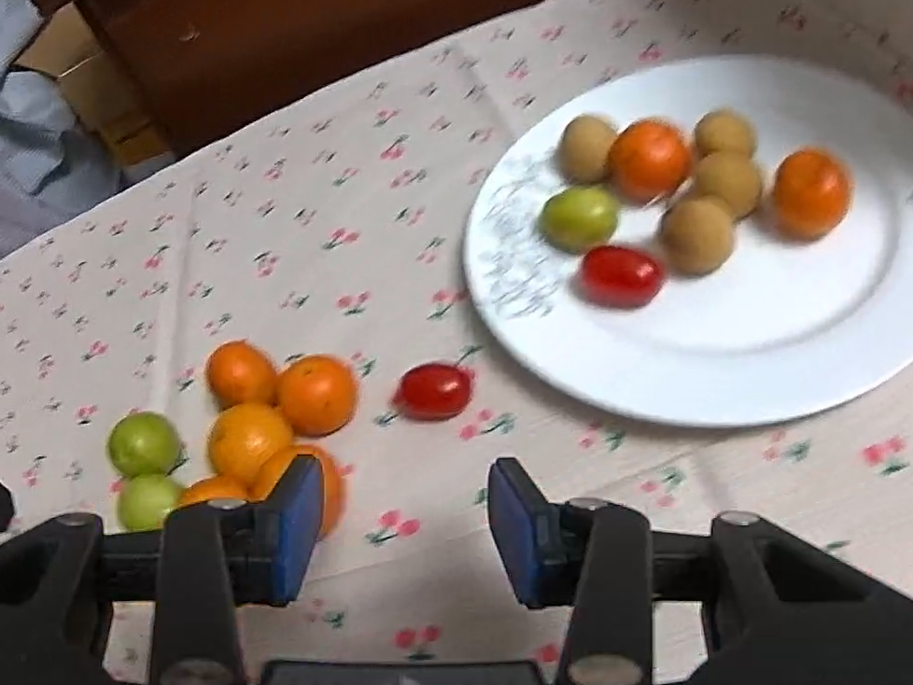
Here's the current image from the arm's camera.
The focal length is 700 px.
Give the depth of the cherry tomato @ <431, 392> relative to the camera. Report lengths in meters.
That's 0.24 m.
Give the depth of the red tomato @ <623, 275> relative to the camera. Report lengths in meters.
That's 0.23 m.
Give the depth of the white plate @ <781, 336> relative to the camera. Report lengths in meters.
That's 0.21 m.
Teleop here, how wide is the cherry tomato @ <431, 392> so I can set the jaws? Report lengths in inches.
Around 1 in across.
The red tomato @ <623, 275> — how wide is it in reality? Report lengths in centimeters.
About 2 cm.
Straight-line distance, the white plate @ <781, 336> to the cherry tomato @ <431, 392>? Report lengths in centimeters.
Just about 12 cm.
